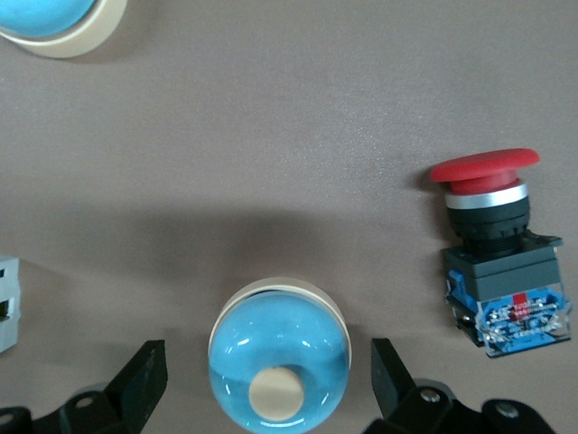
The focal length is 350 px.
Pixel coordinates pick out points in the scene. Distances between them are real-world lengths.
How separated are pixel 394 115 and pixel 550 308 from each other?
9.9 centimetres

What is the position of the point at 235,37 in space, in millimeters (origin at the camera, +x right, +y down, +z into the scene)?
(-24, -79, 151)

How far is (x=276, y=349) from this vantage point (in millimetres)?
127

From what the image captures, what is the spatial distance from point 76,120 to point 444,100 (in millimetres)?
164

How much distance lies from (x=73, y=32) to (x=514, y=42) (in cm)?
18.5

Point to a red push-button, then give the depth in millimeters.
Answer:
(493, 244), 134 millimeters

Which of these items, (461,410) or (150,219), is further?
(150,219)

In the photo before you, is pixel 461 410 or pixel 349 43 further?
pixel 349 43

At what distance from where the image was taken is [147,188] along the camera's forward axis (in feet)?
0.519

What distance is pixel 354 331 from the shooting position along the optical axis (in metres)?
0.164

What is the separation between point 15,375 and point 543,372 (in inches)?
9.93

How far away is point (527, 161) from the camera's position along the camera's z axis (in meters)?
0.125

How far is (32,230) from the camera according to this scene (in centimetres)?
16.0

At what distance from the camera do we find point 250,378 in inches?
5.01

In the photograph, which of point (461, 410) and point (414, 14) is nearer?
point (461, 410)

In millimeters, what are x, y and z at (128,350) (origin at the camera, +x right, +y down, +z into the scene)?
(-77, 63, 165)

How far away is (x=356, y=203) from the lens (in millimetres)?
158

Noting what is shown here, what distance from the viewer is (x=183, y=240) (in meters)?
0.160
